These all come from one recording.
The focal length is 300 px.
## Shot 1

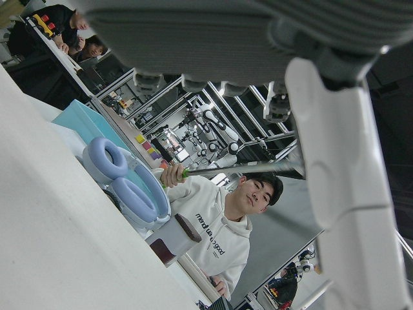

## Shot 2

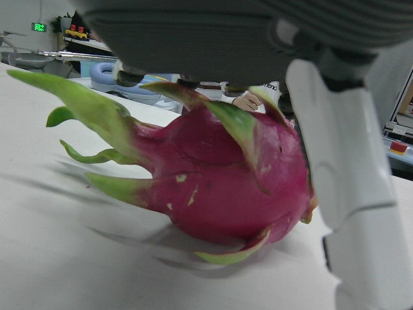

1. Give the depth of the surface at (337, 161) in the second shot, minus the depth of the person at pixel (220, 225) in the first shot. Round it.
-129 centimeters
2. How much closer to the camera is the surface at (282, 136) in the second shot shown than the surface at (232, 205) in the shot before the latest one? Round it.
117 centimeters
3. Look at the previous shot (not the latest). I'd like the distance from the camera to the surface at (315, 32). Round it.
approx. 7 centimeters
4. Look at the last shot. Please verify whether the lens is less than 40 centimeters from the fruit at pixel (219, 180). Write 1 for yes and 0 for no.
1
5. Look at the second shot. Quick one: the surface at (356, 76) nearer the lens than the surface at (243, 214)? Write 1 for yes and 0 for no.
1
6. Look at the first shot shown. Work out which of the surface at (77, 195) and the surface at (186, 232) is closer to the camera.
the surface at (77, 195)
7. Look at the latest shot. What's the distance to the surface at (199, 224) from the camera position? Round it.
approx. 18 centimeters
